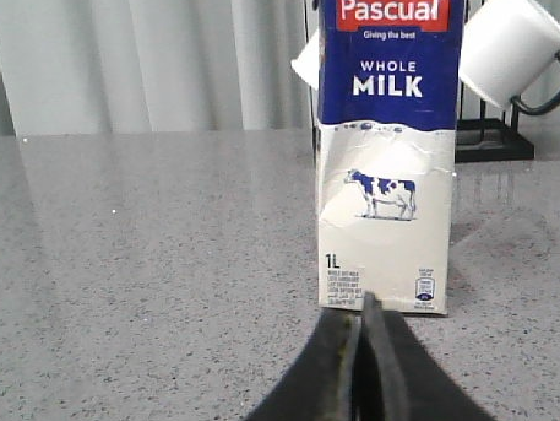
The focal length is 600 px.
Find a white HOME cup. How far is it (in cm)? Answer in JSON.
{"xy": [511, 42], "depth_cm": 54.5}
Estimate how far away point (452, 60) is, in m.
0.289
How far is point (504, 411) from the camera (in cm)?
27.1
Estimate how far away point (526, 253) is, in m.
0.419
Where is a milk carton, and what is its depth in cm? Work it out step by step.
Position in the image: (392, 0)
Edge pixels: (320, 128), (454, 128)
Span in pixels = 454 - 320 = 134 px
Actual span: about 6.7 cm
Depth = focal length * actual span / span in pixels = 600 * 6.7 / 134 = 30.0 cm
